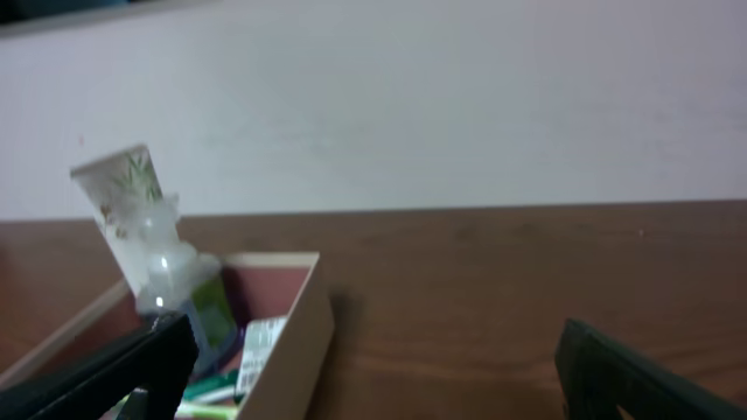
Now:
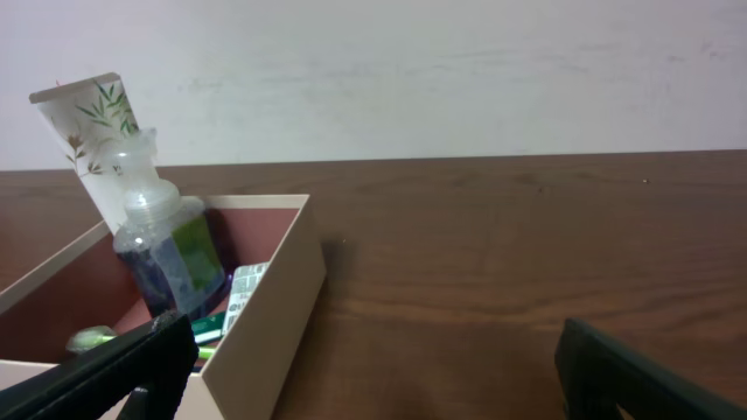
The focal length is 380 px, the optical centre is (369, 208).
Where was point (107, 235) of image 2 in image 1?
[128, 295]
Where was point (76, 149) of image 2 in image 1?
[106, 217]
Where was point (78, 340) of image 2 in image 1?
hidden
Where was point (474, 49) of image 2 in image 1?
[471, 110]
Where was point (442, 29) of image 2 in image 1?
[441, 92]
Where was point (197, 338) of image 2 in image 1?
[210, 397]
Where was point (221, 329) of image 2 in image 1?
[234, 387]
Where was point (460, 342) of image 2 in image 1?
[466, 399]
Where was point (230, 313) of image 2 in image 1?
[243, 370]
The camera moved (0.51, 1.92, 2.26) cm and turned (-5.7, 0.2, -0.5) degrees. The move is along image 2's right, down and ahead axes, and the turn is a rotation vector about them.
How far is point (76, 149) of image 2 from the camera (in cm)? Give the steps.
In image 1: (106, 217)
Lens distortion: small
With the camera's turn undone = (106, 217) rotated by (5.7, -0.2, 0.5) degrees = (103, 177)
Disparity in y = 177 - 149 = 28 px
Pixels from centre = 177 - 208 = -31 px
Depth = (focal length * move down - pixels from centre * move ahead) / disparity = (380 * 1.92 - (-31) * 2.26) / 28 = (729.6 - (-70.06)) / 28 = 799.66 / 28 = 28.6 cm
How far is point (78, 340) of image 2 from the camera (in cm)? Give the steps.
In image 1: hidden, so can't triangulate
Depth by eye ≈ 31.0 cm
